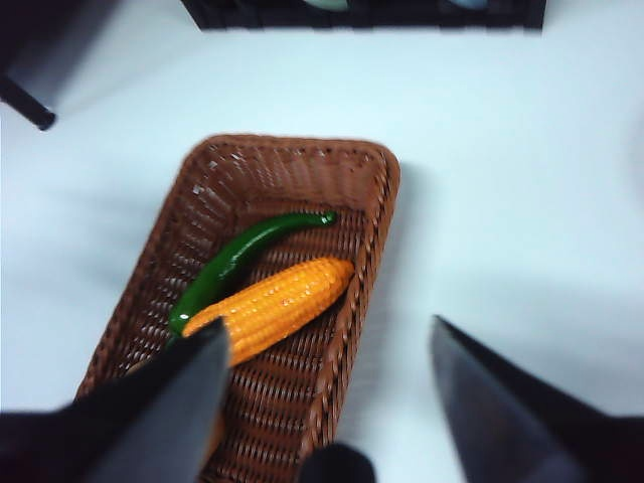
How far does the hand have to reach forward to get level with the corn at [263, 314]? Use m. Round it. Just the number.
0.18

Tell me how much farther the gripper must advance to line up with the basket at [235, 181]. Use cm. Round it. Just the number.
31

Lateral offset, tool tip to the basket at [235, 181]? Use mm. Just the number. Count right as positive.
-88

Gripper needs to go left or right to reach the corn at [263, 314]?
left

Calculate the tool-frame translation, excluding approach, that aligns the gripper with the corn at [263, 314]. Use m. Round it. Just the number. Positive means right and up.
(-0.05, -0.10)

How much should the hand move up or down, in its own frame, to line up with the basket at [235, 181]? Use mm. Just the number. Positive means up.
-30

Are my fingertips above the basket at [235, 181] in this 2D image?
no

